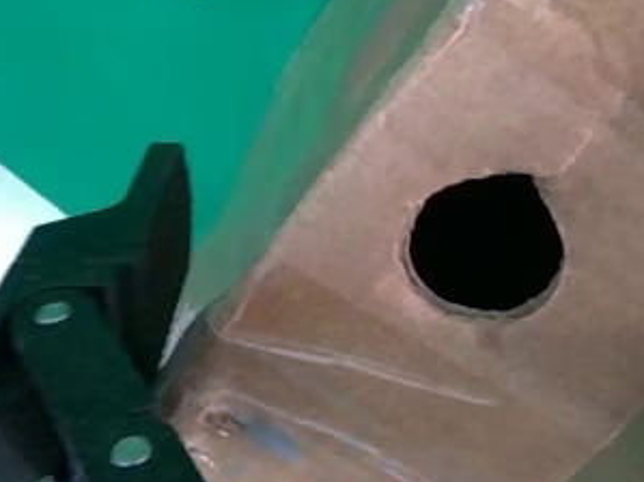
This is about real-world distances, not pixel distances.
The vector from point (345, 186) to point (328, 332) has a length of 2.0 cm.
The vector from point (268, 5) to point (182, 82) has a length of 5.0 cm.
The vector from point (429, 392) to point (227, 57) has a length of 26.8 cm.
Along the camera's viewing axis, point (554, 392) is 11.7 cm out.
